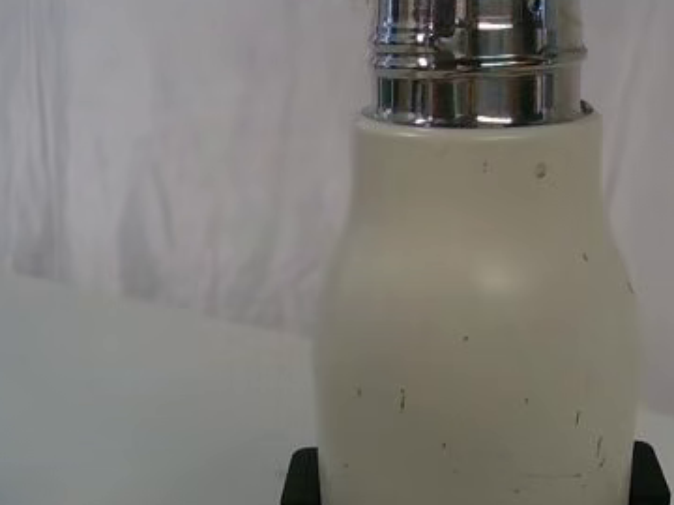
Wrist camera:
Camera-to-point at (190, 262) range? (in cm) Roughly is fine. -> 70 cm
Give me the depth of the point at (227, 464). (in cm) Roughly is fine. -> 42 cm
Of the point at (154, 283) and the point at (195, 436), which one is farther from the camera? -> the point at (154, 283)
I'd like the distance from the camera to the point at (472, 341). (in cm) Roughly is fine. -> 12 cm
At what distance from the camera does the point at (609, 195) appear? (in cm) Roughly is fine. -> 50 cm
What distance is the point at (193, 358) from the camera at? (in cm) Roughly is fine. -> 55 cm
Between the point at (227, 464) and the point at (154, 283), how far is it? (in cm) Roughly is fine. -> 34 cm
